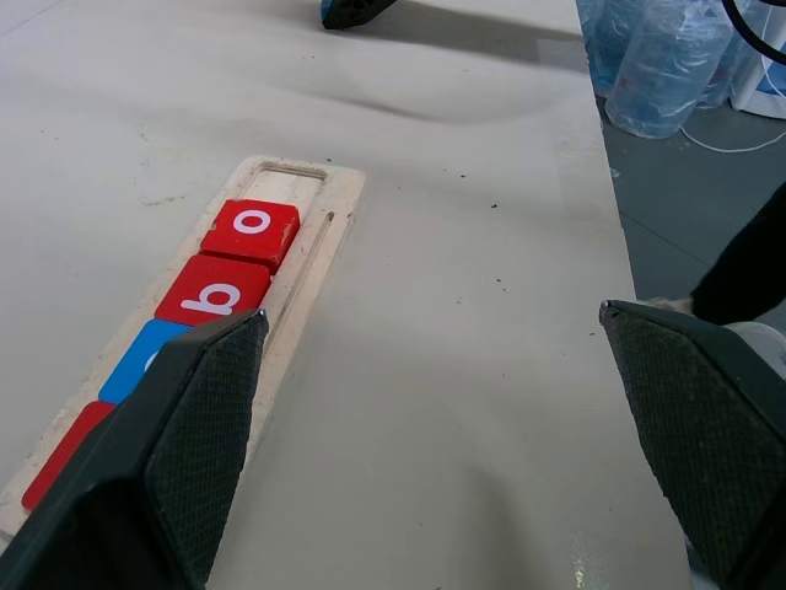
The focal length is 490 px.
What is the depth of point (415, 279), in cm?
19.0
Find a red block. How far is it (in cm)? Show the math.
Pixel: (214, 288)
Edges: (172, 285), (260, 301)
Size in the image = sqrt((260 - 172)**2 + (301 - 285)**2) = 89 px
Physical size ~ 3.3 cm
Depth = focal length * physical size / size in the image = 490 * 3.3 / 89 = 18.2 cm
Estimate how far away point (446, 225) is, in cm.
21.0
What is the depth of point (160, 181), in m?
0.226
